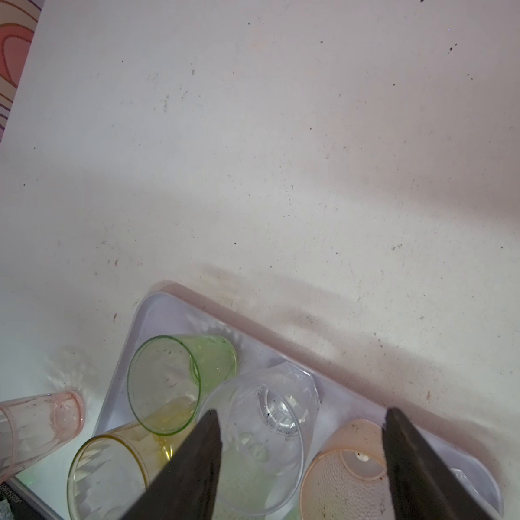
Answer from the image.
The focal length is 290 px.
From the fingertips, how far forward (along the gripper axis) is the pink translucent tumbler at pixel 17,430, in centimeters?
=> 13.2 centimeters
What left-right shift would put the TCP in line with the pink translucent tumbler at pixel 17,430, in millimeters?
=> left 296 millimeters
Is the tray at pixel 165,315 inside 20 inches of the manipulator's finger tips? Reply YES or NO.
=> YES
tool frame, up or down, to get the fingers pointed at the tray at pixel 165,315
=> down
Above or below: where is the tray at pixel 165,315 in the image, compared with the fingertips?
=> above
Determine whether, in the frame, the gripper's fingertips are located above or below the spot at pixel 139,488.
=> above
